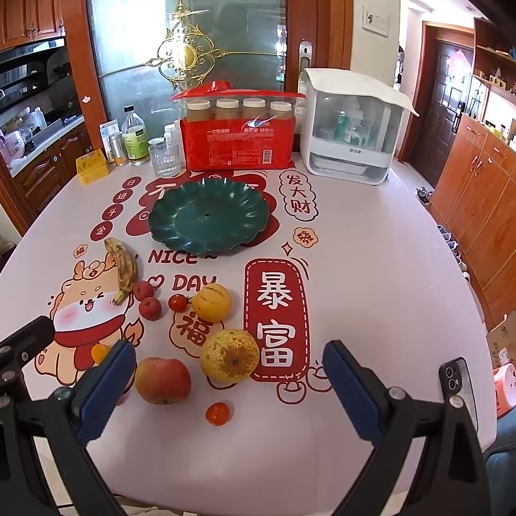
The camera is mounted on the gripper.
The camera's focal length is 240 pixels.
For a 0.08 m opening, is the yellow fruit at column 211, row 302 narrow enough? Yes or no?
Yes
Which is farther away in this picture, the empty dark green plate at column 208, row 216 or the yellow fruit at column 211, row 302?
empty dark green plate
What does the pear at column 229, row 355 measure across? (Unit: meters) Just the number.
0.070
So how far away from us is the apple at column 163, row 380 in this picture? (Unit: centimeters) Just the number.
24.1
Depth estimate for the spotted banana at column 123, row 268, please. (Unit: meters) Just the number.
0.380
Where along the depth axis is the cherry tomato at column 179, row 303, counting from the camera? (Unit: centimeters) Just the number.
34.9
